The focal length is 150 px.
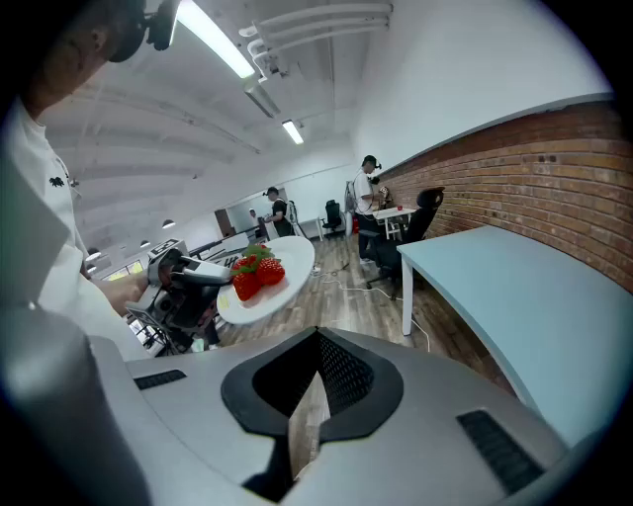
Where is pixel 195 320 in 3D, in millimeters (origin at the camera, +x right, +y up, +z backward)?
(-200, -107, -189)

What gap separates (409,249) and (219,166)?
538.2 cm

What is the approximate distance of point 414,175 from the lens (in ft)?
5.084

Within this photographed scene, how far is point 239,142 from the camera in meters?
2.726

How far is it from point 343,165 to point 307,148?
113.2cm

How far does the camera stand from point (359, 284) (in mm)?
1883

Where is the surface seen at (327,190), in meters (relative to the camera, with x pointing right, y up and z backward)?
(0.242, 1.830, -4.037)

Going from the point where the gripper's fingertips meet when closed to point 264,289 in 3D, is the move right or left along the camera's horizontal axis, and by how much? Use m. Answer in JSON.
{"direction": "left", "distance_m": 0.067}

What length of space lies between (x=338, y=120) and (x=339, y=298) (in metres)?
3.818

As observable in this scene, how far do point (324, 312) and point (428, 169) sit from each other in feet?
6.265

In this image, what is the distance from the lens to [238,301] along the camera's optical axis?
0.182 meters

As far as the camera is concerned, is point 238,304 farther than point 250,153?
No

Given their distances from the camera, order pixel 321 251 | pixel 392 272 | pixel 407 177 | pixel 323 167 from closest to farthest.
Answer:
pixel 392 272 < pixel 407 177 < pixel 321 251 < pixel 323 167

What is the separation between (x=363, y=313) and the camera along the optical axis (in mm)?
1395

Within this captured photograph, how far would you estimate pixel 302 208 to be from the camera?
4.256 metres

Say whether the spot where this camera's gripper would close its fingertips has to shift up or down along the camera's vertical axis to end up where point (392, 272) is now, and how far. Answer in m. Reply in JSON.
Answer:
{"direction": "down", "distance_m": 0.139}

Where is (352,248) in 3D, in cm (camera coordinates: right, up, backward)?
(69.8, 12.7, -308.7)

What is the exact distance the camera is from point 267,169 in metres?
3.870

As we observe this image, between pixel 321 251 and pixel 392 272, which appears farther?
pixel 321 251

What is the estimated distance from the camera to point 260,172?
389.6cm

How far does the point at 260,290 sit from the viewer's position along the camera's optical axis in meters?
0.195

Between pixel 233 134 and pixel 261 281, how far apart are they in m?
3.834

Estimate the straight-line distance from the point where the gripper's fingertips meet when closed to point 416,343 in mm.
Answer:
1285

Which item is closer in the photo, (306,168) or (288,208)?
(288,208)

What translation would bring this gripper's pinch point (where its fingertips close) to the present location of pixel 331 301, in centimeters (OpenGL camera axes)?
(15.4, -50.3, -159.6)

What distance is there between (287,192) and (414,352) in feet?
14.903

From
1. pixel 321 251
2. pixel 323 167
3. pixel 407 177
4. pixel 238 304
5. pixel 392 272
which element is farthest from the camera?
pixel 323 167
